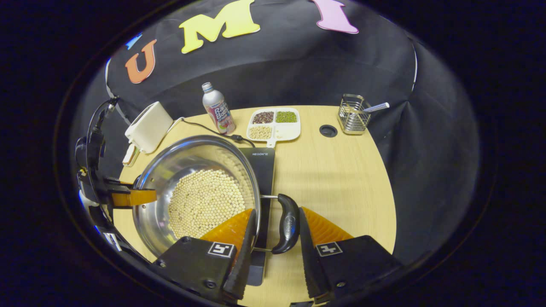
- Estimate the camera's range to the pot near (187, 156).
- 9.1 inches.
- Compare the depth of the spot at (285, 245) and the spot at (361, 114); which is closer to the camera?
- The spot at (285, 245).
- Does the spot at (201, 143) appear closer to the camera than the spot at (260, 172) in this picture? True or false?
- True.
